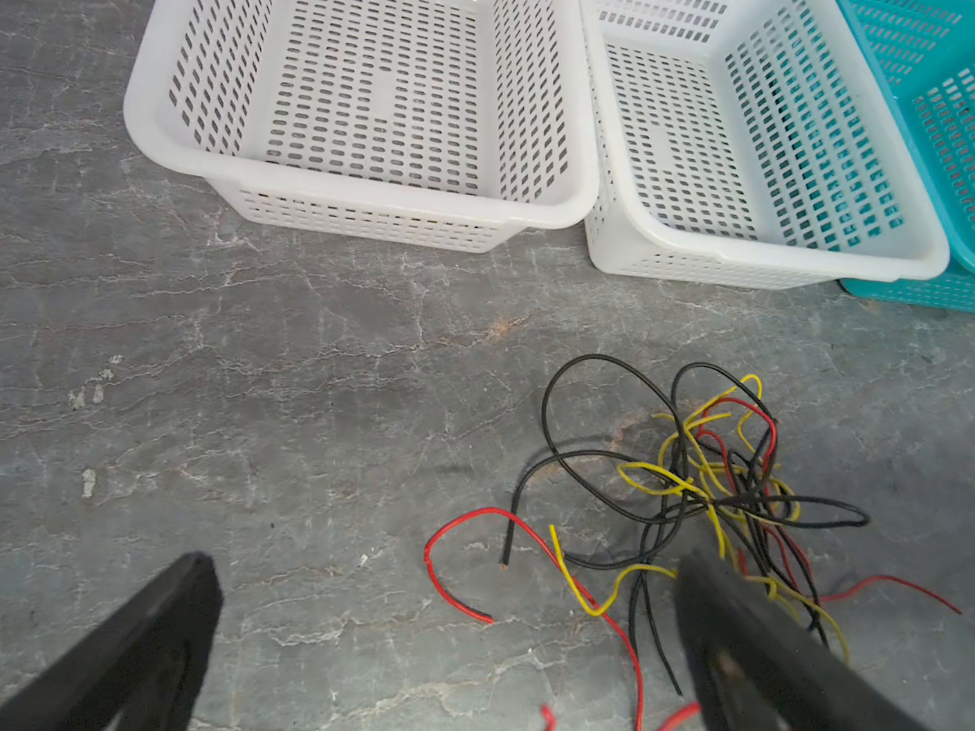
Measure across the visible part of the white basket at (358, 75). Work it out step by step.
Actual size ≈ 27.2 cm
Edges: (131, 79), (587, 79)
Apparent size = 587 - 131 = 456 px
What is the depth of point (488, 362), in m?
0.34
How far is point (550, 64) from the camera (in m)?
0.34
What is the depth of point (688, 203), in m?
0.43
